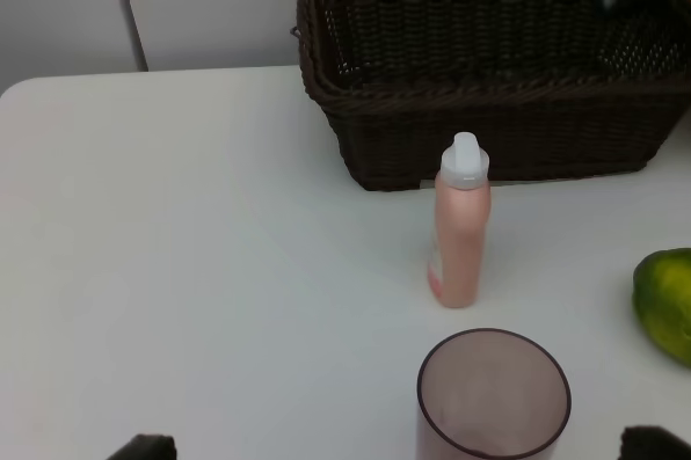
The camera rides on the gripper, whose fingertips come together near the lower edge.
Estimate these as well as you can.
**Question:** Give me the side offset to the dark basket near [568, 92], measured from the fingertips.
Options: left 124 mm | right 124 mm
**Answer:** right 124 mm

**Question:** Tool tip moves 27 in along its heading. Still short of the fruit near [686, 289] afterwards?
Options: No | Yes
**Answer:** No

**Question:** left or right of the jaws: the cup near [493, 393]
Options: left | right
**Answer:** right

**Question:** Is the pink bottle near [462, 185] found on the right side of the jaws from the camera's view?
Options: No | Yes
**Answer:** Yes

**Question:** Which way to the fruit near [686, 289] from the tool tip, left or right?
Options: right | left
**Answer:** right

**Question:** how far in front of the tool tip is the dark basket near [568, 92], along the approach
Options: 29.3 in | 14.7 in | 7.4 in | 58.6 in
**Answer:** 14.7 in

